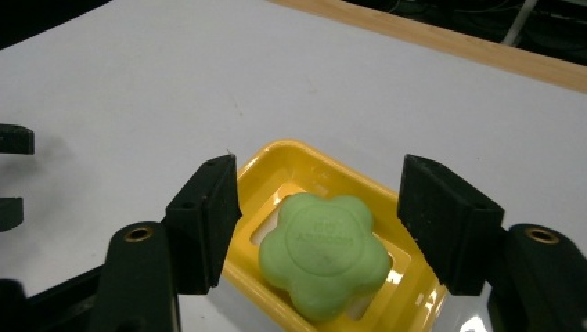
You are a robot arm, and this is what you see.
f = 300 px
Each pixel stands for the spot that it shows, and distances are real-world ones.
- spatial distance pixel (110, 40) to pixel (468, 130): 0.407 meters
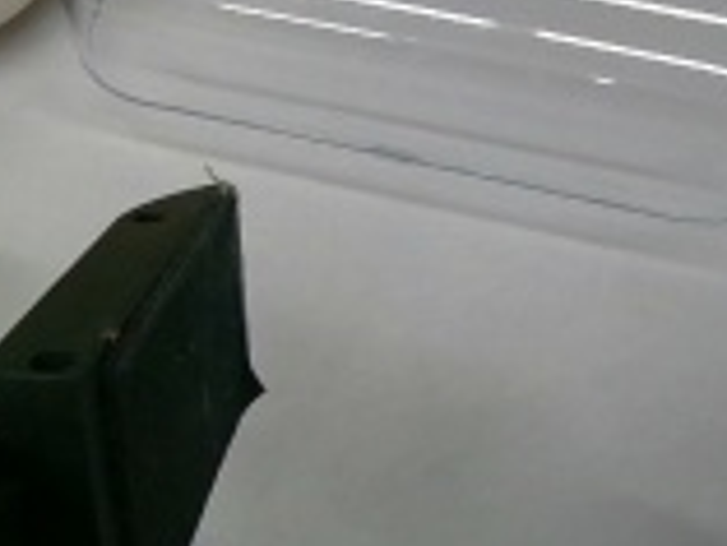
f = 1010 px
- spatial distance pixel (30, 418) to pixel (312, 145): 0.099 meters
